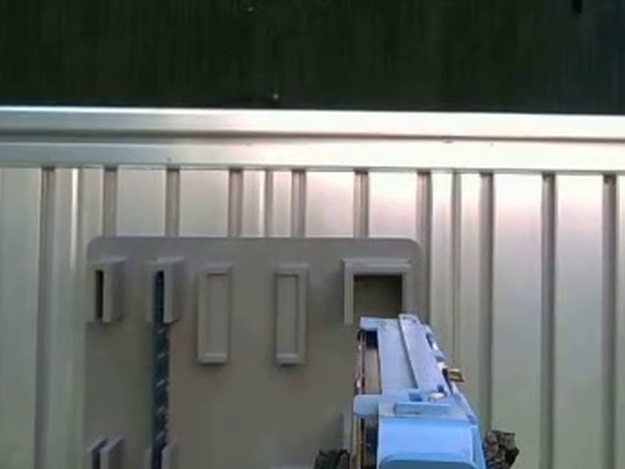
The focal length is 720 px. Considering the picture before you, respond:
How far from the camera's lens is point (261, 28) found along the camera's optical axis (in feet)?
4.17

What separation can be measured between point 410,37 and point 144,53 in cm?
47.8

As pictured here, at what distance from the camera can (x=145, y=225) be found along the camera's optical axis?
461 mm

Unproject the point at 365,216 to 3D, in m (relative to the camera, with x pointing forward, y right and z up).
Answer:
(0.455, 0.034, 0.012)

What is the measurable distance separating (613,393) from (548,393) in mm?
42

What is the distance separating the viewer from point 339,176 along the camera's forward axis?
1.489 feet

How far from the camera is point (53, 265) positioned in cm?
46.5

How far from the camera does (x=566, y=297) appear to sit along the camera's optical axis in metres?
0.45

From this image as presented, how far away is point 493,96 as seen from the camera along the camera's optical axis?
4.103 feet

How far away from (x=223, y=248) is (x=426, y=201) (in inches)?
5.13

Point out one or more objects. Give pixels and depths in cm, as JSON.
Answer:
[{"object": "disk", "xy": [408, 433], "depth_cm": 13.4}]

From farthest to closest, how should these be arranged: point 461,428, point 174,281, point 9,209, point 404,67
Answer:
point 404,67 > point 9,209 > point 174,281 > point 461,428

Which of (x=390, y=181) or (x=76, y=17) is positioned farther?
(x=76, y=17)

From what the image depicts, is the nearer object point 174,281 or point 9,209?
point 174,281

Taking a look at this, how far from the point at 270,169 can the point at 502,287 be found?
0.17 meters

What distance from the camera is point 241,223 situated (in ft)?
1.50

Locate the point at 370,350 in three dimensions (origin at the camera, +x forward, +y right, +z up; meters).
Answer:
(0.218, 0.018, -0.034)

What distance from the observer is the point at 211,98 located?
1282mm
